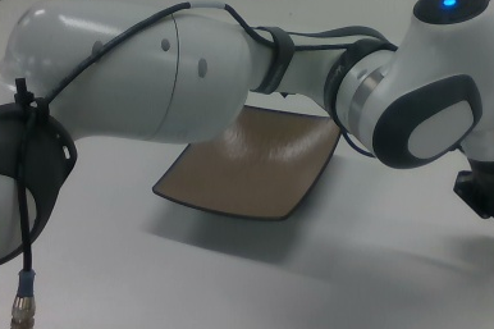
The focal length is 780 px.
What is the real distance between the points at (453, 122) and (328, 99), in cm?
13.2
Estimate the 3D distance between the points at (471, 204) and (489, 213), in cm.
2.5
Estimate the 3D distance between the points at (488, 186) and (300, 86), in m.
0.235
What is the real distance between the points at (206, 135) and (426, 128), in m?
0.210
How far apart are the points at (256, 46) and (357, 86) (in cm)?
10.4
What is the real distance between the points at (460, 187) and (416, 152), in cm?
20.9
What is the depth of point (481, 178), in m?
0.829
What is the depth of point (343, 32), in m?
0.805
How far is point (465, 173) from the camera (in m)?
0.903
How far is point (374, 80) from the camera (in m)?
0.727
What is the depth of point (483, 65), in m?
0.713
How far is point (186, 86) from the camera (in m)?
0.579
